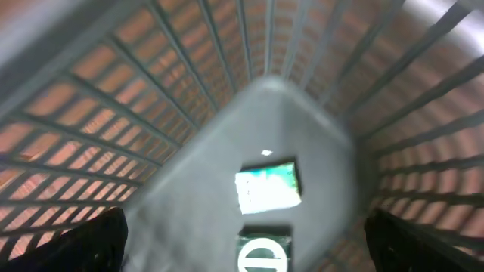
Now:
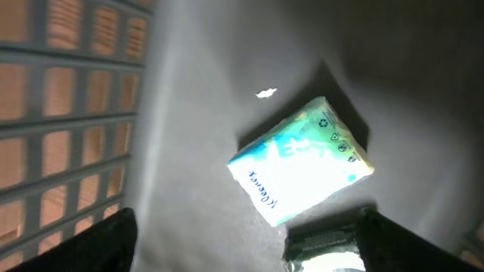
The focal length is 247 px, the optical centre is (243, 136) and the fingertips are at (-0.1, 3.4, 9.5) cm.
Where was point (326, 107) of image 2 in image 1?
[292, 166]
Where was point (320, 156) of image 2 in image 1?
[283, 185]
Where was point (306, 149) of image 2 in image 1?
[278, 180]
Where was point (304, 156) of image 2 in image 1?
[275, 181]
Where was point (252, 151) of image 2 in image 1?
[253, 171]
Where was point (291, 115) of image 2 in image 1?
[275, 165]
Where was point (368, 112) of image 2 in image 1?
[307, 177]
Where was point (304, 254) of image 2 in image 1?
[251, 235]
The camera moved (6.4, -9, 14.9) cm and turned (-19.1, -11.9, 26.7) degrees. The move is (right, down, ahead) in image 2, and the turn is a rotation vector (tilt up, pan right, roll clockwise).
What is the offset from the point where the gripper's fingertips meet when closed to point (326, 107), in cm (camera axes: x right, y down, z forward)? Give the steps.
Same point in image 1: (292, 166)
Lens distortion: small
Corrected for the turn = (292, 166) rotated by (19.1, 11.9, -26.7) degrees = (339, 44)
Parallax in y = 44 − 107 = -63 px
Pixels from centre = 44 − 136 = -92 px
Depth = (focal length × move down − pixels from centre × move ahead) / parallax = (247 × (-9) − (-92) × 14.9) / (-63) = (-2223 − (-1370.8)) / (-63) = -852.2 / (-63) = 13.5 cm
Right of the camera = (x − centre x) × depth / focal length = (326 − 243) × 13.5 / 247 = 4.5 cm
Down from the camera = (y − centre y) × depth / focal length = (107 − 136) × 13.5 / 247 = -1.6 cm
Offset = (right, down, depth) − fingertips = (4.5, -1.6, 13.5) − (-0.1, 3.4, 9.5) = (4.6, -5.0, 4.0) cm
Would closing now pinch that exact spot? no
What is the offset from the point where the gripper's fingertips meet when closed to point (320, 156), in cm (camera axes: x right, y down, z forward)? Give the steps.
Same point in image 1: (283, 185)
Lens distortion: small
Corrected for the turn = (283, 185) rotated by (19.1, 11.9, -26.7) degrees = (337, 68)
Parallax in y = 68 − 156 = -88 px
Pixels from centre = 68 − 136 = -68 px
Depth = (focal length × move down − pixels from centre × move ahead) / parallax = (247 × (-9) − (-68) × 14.9) / (-88) = (-2223 − (-1013.2)) / (-88) = -1209.8 / (-88) = 13.7 cm
Right of the camera = (x − centre x) × depth / focal length = (320 − 243) × 13.7 / 247 = 4.3 cm
Down from the camera = (y − centre y) × depth / focal length = (156 − 136) × 13.7 / 247 = 1.1 cm
Offset = (right, down, depth) − fingertips = (4.3, 1.1, 13.7) − (-0.1, 3.4, 9.5) = (4.4, -2.3, 4.2) cm
Would closing now pinch that exact spot? no
